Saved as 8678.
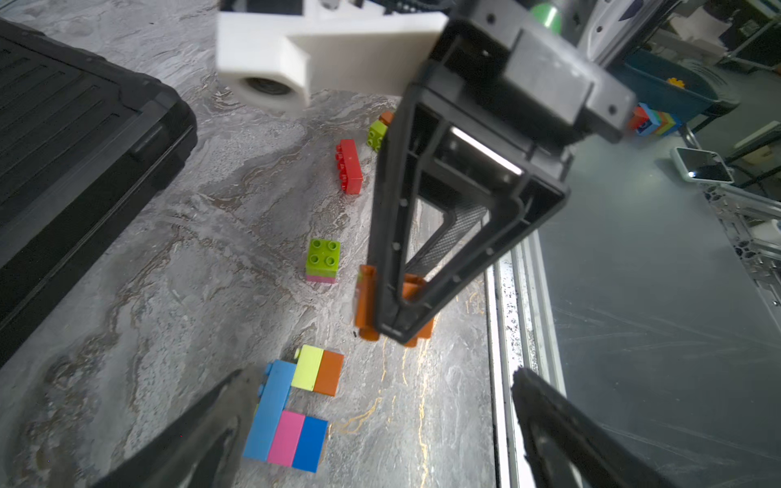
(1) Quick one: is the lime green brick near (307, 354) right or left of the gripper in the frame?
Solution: Left.
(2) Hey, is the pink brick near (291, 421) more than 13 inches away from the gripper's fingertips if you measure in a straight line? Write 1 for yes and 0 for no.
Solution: 0
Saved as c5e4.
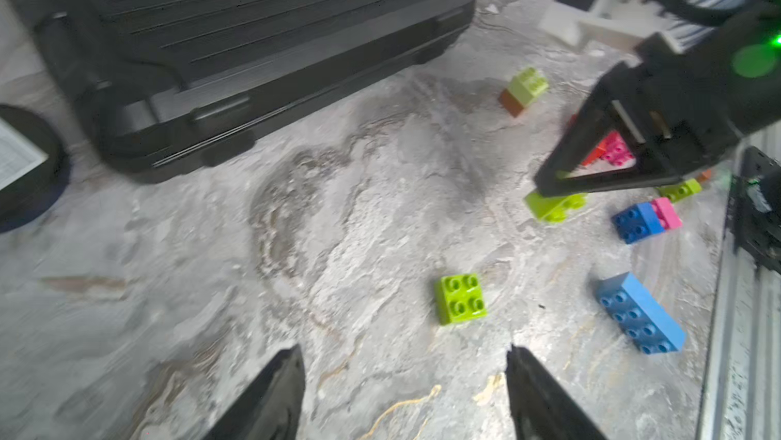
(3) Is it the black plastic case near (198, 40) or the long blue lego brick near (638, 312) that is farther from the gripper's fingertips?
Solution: The long blue lego brick.
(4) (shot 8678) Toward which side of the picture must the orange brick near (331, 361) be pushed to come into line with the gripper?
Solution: Right.
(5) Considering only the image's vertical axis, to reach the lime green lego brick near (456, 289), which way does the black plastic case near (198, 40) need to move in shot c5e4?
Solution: Down.
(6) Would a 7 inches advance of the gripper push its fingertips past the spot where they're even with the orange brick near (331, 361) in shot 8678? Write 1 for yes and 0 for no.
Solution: 1
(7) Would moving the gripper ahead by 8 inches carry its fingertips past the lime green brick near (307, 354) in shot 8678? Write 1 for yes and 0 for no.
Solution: 1
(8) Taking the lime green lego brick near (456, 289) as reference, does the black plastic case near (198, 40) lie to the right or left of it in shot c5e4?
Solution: Left.
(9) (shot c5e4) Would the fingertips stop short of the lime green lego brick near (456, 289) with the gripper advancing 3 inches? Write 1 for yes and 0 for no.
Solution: 1
